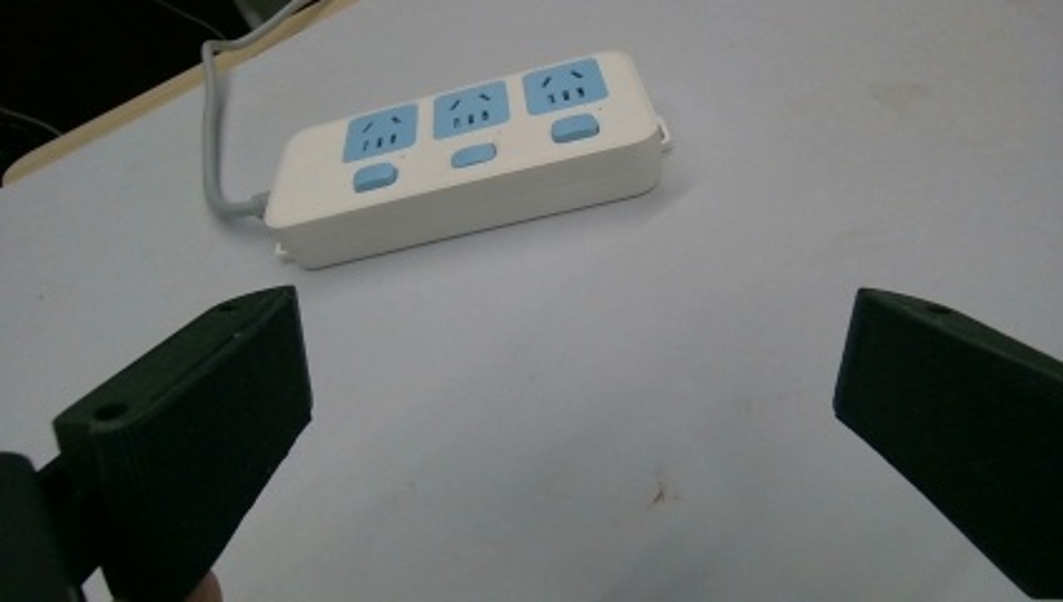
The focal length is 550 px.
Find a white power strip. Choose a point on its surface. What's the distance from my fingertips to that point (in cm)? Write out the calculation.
Where the fingertips would meet: pixel (580, 311), depth ~ 11.2 cm
White power strip: pixel (522, 146), depth ~ 21.7 cm
Forward = object depth - fingertip depth = 21.7 - 11.2 = 10.5 cm
Right of the fingertips ~ -1.4 cm
Down from the fingertips ~ -6.4 cm
Total distance = sqrt(forward**2 + right**2 + down**2) = sqrt(10.5**2 + (-1.4)**2 + (-6.4)**2) = 12.4 cm
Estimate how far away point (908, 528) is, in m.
0.137
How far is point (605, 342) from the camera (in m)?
0.188
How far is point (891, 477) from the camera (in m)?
0.144
